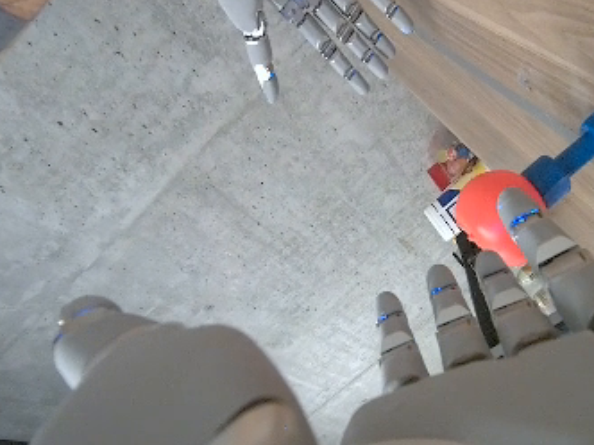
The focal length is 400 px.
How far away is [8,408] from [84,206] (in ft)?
2.32

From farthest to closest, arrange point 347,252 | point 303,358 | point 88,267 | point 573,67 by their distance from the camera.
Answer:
1. point 303,358
2. point 347,252
3. point 88,267
4. point 573,67

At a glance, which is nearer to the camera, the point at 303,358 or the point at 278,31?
the point at 278,31

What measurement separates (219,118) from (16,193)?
0.43 m

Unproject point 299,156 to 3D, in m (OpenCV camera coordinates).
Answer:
(0.017, -0.152, 1.049)

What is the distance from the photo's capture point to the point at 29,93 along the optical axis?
0.86 meters

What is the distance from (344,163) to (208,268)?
472 mm

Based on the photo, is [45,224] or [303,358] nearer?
[45,224]

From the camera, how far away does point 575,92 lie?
256 millimetres

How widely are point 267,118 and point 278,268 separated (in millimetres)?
447

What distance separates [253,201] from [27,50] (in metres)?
0.49

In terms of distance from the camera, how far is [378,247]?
1.30 metres

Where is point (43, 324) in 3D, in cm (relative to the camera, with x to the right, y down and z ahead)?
(-63.5, 25.1, 116.3)

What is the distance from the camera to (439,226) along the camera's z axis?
1.05 m

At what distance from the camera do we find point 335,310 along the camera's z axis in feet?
4.69

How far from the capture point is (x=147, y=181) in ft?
3.30

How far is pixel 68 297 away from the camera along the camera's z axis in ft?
3.72

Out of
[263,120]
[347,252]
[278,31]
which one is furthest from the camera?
[347,252]

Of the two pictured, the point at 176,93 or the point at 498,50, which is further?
the point at 176,93

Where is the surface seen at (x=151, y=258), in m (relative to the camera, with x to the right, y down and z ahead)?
(-0.362, 0.092, 1.124)

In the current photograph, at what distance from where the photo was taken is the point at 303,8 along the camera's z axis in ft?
1.44

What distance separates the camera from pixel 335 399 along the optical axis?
180.5cm

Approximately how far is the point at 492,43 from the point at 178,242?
0.93 metres
